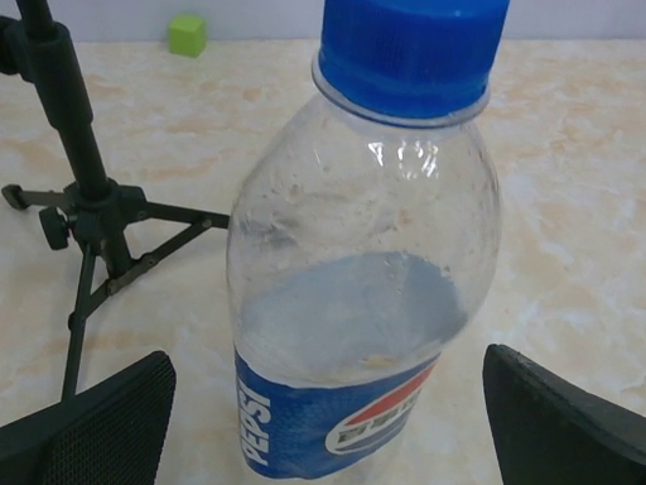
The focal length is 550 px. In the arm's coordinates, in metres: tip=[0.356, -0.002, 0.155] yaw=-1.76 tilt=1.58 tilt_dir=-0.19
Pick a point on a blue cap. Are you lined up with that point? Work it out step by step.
Blue cap: pixel (408, 35)
Going straight down, the gripper lands at: (329, 360)
Offset right in the picture ~ 0.004 m
Offset up in the picture ~ -0.002 m
Picture right, in the arm's axes = (cos(yaw), sin(yaw)) = (cos(-1.76), sin(-1.76)) = (-0.188, -0.982)
Picture up, in the arm's axes = (-sin(yaw), cos(yaw)) = (0.982, -0.188)
Move = offset right * picture right + offset up * picture up = 0.004 * (-0.188, -0.982) + (-0.002) * (0.982, -0.188) = (-0.003, -0.004) m
Goal = tip + move = (0.356, -0.002) + (-0.003, -0.004) = (0.353, -0.006) m
Distance to move = sqrt((-0.003)**2 + (-0.004)**2) = 0.005 m
Lined up (within 0.02 m)? 0.005 < 0.02, so yes
